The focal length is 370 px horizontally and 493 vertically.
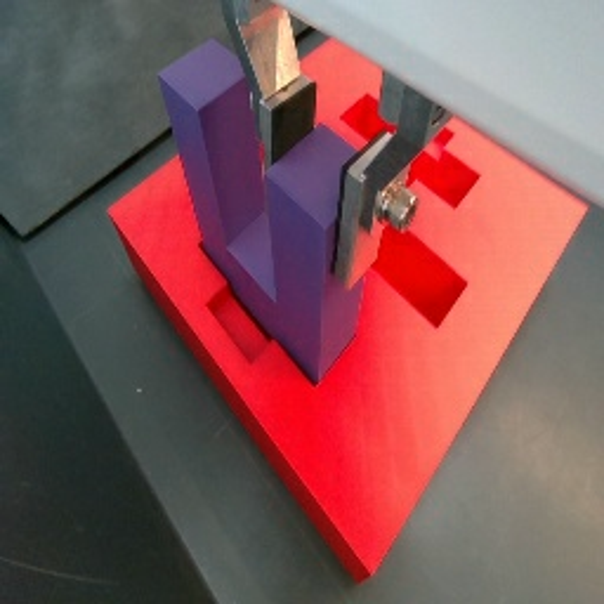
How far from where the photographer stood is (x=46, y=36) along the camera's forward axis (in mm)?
303

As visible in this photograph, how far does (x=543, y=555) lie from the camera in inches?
8.07

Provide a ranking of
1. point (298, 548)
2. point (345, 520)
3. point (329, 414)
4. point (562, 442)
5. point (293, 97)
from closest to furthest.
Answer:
1. point (293, 97)
2. point (345, 520)
3. point (329, 414)
4. point (298, 548)
5. point (562, 442)

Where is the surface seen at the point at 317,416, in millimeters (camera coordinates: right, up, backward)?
(11, -42, -187)

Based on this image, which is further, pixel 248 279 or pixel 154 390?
pixel 154 390

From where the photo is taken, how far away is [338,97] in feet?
0.971

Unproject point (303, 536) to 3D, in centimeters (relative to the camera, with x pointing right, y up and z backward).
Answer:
(0.5, -10.0, -21.1)

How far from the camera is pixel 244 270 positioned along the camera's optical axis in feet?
0.654

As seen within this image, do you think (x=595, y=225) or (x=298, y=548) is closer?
(x=298, y=548)

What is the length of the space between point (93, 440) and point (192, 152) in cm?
13.4

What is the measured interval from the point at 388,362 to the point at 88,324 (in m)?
0.218

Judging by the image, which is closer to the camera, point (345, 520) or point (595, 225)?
point (345, 520)

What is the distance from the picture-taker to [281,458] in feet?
0.614

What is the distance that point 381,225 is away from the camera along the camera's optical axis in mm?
128

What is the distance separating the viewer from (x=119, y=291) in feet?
0.939

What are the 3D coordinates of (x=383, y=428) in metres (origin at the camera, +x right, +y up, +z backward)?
(0.044, -0.046, -0.183)

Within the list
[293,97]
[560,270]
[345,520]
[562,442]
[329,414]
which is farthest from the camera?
[560,270]

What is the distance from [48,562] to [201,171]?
13.7 centimetres

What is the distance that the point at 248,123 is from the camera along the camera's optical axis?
0.182 meters

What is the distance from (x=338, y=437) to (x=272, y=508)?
0.212ft

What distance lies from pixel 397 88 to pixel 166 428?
0.204m

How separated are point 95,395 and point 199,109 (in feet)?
0.554

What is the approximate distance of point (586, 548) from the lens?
0.206 meters
